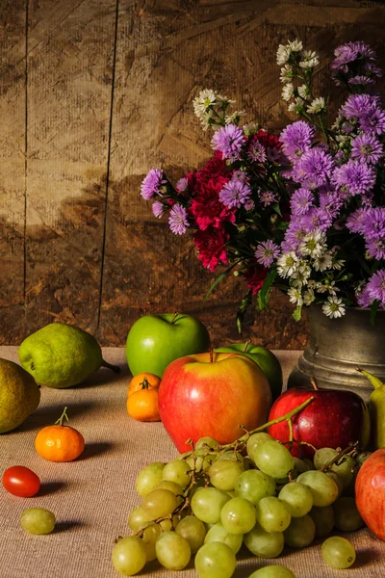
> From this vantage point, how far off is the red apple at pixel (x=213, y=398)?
0.818 meters
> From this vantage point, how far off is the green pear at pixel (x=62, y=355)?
1.011 meters
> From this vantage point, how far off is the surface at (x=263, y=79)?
1.183 meters
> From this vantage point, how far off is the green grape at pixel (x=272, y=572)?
0.646 meters
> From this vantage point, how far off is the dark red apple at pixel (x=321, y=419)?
0.775 meters
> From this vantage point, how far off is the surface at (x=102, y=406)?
0.984 meters
